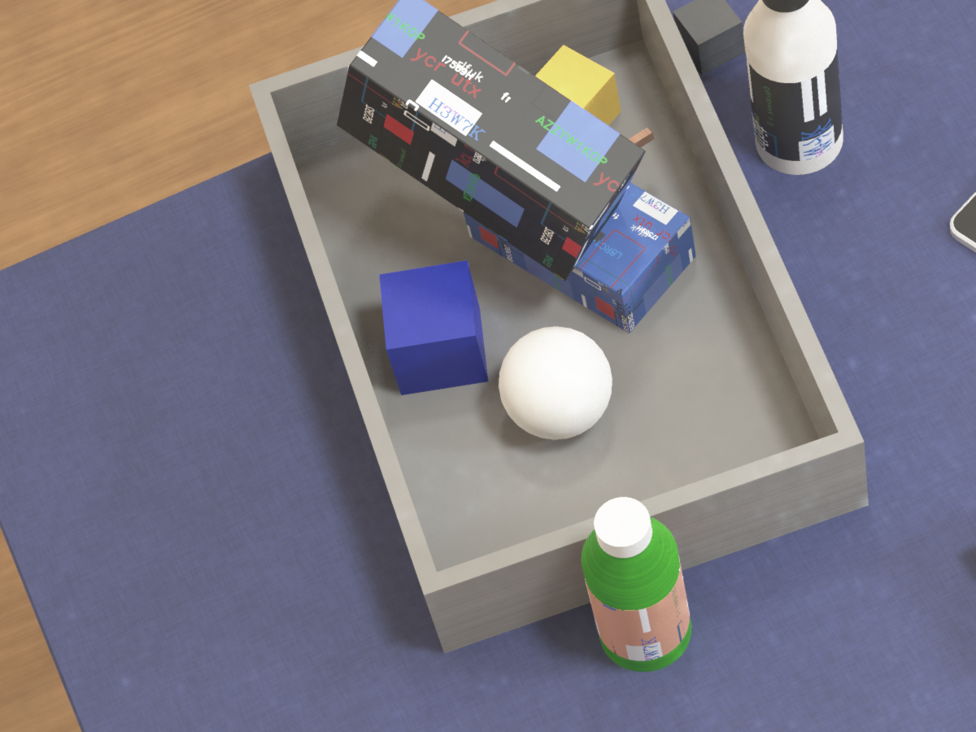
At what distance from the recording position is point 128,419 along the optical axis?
184.4 centimetres

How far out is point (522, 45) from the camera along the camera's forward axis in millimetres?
1902

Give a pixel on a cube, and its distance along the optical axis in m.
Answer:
(433, 328), 1.779 m

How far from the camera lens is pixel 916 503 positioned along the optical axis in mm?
1738

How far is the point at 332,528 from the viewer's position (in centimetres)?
178.4

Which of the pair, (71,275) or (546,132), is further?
(71,275)

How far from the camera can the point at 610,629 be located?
5.487ft

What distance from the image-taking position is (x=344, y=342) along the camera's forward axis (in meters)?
1.761

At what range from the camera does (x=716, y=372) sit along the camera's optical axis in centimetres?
179.9

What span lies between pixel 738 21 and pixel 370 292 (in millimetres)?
289

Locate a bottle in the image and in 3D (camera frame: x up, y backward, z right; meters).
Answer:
(636,587), at (-0.120, -1.625, 0.080)

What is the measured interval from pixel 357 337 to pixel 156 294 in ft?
0.449

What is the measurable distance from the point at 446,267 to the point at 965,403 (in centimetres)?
31.8

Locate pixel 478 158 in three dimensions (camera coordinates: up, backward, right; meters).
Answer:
(0.119, -1.715, -0.005)

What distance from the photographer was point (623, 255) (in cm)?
179.7

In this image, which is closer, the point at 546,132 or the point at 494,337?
the point at 546,132

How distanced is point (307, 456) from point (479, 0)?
108.4 centimetres

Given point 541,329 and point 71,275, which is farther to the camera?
point 71,275

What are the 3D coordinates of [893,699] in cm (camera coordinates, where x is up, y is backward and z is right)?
(-18.6, -167.8, 22.6)
